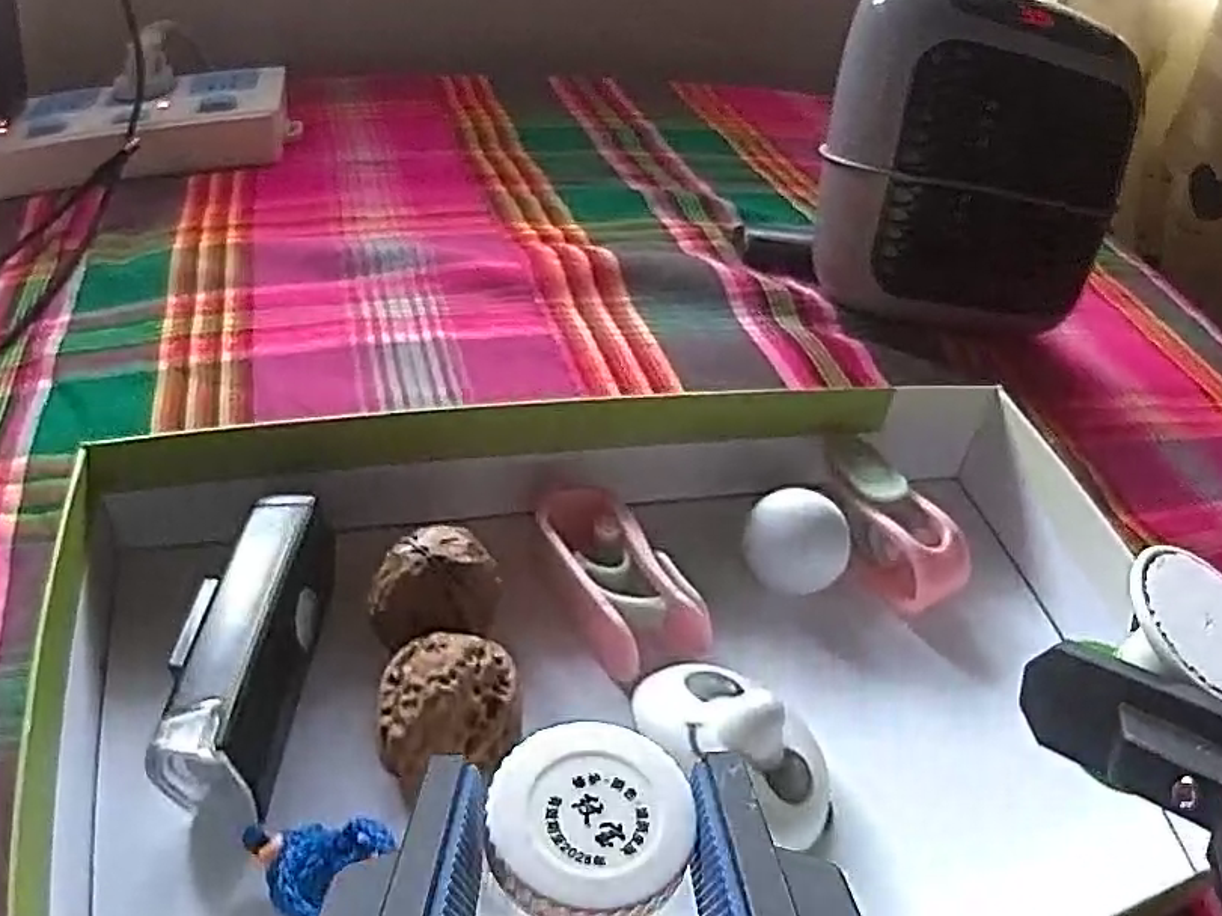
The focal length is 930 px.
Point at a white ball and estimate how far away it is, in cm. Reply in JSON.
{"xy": [796, 538], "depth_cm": 21.4}
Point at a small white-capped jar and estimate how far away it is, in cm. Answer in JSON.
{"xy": [588, 827], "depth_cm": 11.2}
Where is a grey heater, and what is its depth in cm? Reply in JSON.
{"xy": [975, 146], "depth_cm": 27.7}
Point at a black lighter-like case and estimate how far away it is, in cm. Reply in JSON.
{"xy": [259, 644], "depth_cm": 16.5}
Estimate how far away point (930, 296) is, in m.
0.316
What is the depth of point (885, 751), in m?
0.198
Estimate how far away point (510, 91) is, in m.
0.473
